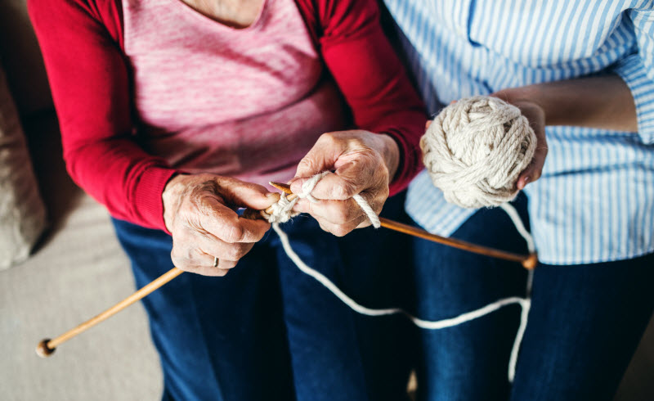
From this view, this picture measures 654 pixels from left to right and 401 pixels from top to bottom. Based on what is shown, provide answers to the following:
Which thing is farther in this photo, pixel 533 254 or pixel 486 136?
pixel 533 254

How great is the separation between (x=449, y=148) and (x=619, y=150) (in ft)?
1.15

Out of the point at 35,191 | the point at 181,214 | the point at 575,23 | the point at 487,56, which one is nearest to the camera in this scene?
the point at 181,214

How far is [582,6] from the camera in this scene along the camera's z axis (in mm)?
592

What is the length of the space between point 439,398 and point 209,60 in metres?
0.71

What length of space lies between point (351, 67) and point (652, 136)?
0.51 meters

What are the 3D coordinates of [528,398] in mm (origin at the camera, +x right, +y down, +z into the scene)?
(341, 334, 683)

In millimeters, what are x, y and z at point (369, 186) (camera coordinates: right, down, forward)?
(53, -18, 505)

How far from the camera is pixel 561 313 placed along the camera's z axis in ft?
2.25

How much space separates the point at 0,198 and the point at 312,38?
2.36 ft

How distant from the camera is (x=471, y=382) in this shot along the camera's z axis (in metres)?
0.71

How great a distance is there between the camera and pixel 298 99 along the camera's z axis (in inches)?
29.8

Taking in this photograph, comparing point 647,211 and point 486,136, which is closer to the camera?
point 486,136

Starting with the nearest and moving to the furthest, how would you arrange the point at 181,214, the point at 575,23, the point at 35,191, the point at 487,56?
1. the point at 181,214
2. the point at 575,23
3. the point at 487,56
4. the point at 35,191

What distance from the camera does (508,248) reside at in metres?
0.75

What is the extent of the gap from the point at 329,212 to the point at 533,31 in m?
0.45

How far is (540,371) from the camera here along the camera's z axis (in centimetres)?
68

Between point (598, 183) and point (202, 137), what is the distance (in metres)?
0.70

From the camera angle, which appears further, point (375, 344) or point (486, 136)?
point (375, 344)

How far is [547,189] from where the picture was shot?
0.73m

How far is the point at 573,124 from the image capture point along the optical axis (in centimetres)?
68

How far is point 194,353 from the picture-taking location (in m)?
0.69

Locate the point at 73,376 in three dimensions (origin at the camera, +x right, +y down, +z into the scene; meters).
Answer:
(-0.54, 0.37, 0.86)
